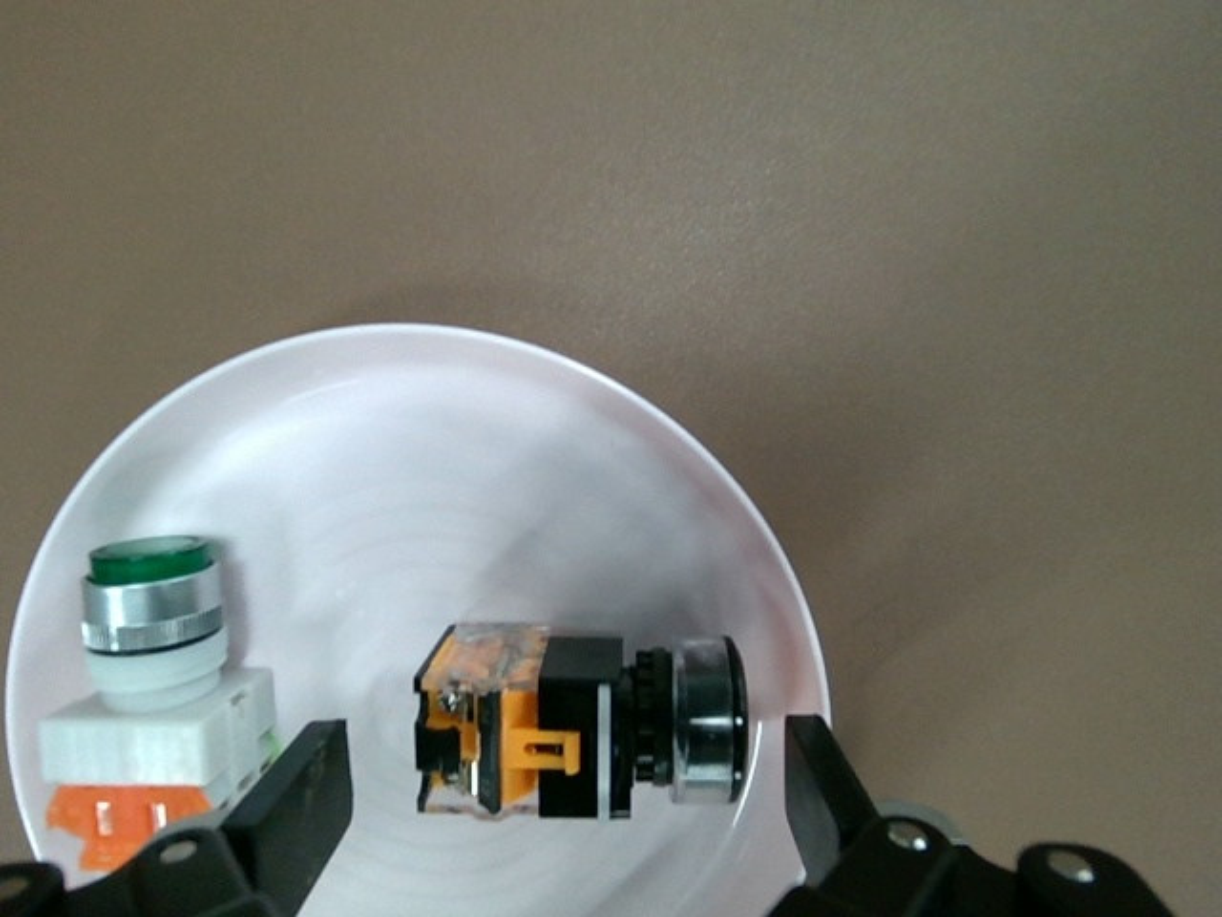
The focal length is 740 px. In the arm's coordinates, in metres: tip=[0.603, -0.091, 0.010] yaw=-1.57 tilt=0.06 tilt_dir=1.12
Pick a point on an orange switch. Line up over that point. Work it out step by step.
Orange switch: at (573, 726)
Where the gripper would land: (566, 730)
Error right in the image ≈ 0.003 m
Error up in the image ≈ 0.007 m
Image right, in the arm's axes = (cos(yaw), sin(yaw)) = (cos(-1.57), sin(-1.57)) = (0.001, -1.000)
Image up, in the arm's axes = (-sin(yaw), cos(yaw)) = (1.000, 0.001)
Move = error right × image right + error up × image up = 0.003 × (0.001, -1.000) + 0.007 × (1.000, 0.001) = (0.007, -0.003) m
Goal = tip + move = (0.603, -0.091) + (0.007, -0.003) = (0.610, -0.094) m
Distance to move = √(0.007² + (-0.003)²) = 0.008 m
Already lined up (within 0.02 m)? 0.008 < 0.02, so yes
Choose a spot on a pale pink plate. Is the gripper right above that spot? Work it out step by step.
Pale pink plate: at (631, 411)
Where the gripper would land: (566, 730)
Error right in the image ≈ 0.015 m
Error up in the image ≈ 0.071 m
Image right, in the arm's axes = (cos(yaw), sin(yaw)) = (cos(-1.57), sin(-1.57)) = (0.001, -1.000)
Image up, in the arm's axes = (-sin(yaw), cos(yaw)) = (1.000, 0.001)
Move = error right × image right + error up × image up = 0.015 × (0.001, -1.000) + 0.071 × (1.000, 0.001) = (0.071, -0.015) m
Goal = tip + move = (0.603, -0.091) + (0.071, -0.015) = (0.674, -0.106) m
Distance to move = √(0.071² + (-0.015)²) = 0.073 m
Lined up (within 0.02 m)? 0.073 ≥ 0.02, so no
